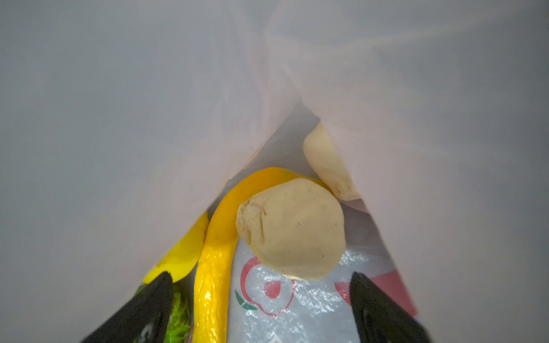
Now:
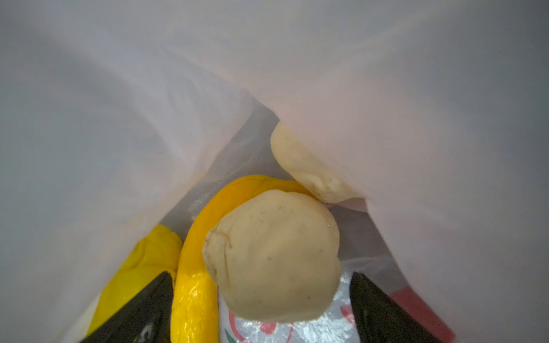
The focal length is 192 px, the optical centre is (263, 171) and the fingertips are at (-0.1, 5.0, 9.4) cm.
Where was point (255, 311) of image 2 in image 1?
[283, 259]
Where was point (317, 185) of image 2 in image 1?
[340, 184]
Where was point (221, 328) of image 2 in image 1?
[231, 289]
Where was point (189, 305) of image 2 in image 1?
[213, 262]
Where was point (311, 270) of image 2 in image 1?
[327, 237]
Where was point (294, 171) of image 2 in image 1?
[323, 170]
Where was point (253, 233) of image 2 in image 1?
[287, 205]
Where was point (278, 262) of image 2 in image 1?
[305, 227]
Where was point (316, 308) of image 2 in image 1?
[326, 265]
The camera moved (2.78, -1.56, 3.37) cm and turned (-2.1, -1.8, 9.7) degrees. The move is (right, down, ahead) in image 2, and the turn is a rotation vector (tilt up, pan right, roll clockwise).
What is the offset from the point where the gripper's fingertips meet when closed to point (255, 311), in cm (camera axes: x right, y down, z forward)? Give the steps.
In image 1: (283, 259)
Lens distortion: small
Corrected for the turn = (283, 259) rotated by (2.1, 1.8, -9.7) degrees = (303, 246)
Shift in y = 246 - 311 = -65 px
Pixels from centre = 246 - 171 = 75 px
Depth = (focal length × move down - pixels from centre × move ahead) / shift = (192 × (-1.56) - 75 × 3.37) / (-65) = (-299.52 - 252.75) / (-65) = -552.27 / (-65) = 8.5 cm
Right of the camera ≈ -0.3 cm
Down from the camera ≈ 5.9 cm
Offset = (right, down, depth) - fingertips = (-0.3, 5.9, 8.5) - (-0.1, 5.0, 9.4) = (-0.2, 0.9, -0.9) cm
Between the fingers? yes
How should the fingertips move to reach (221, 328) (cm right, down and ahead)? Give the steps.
In image 1: (231, 289)
Lens distortion: small
Corrected for the turn = (231, 289) rotated by (2.1, 1.8, -9.7) degrees = (257, 282)
Shift in y = 282 - 328 = -46 px
Pixels from centre = 282 - 171 = 111 px
Depth = (focal length × move down - pixels from centre × move ahead) / shift = (192 × (-1.56) - 111 × 3.37) / (-46) = (-299.52 - 374.07) / (-46) = -673.59 / (-46) = 14.6 cm
Right of the camera ≈ -3.2 cm
Down from the camera ≈ 11.2 cm
Offset = (right, down, depth) - fingertips = (-3.2, 11.2, 14.6) - (-0.1, 5.0, 9.4) = (-3.1, 6.2, 5.2) cm
Between the fingers? no
